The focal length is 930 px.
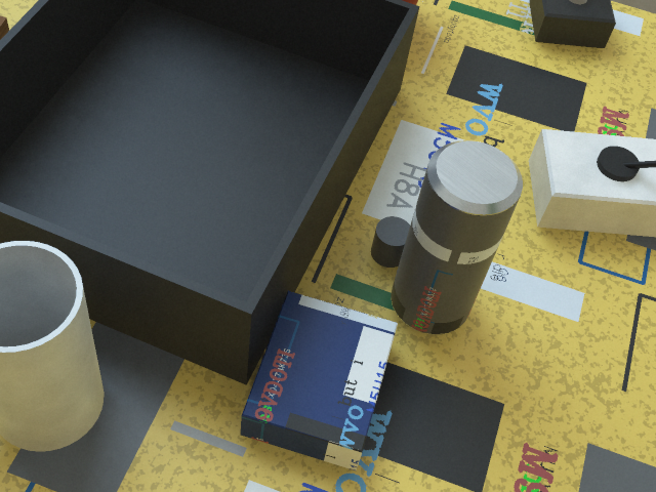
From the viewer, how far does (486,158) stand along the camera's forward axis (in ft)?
1.682

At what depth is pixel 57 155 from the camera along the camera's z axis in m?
0.651

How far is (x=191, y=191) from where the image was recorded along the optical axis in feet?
2.115

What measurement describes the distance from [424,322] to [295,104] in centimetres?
21.5

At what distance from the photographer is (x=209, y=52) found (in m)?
0.728

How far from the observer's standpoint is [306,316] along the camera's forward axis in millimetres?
565

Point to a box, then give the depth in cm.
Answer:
(319, 380), 54.0 cm

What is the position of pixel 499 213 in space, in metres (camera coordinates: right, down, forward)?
(0.092, -0.017, 0.497)

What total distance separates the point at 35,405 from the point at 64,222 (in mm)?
170

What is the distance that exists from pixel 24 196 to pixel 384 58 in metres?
0.262

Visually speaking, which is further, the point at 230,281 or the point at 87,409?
the point at 230,281

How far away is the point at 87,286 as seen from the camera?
0.548m

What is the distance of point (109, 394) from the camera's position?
0.551m

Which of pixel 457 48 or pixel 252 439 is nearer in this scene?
pixel 252 439

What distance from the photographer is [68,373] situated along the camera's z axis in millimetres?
474

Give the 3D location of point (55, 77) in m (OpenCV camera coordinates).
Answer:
(-0.200, -0.124, 0.676)

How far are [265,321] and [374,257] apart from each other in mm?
112

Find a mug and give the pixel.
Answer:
(25, 379)

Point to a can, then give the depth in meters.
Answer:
(454, 235), 0.511 meters

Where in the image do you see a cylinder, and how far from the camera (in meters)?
(390,241), 0.609 meters
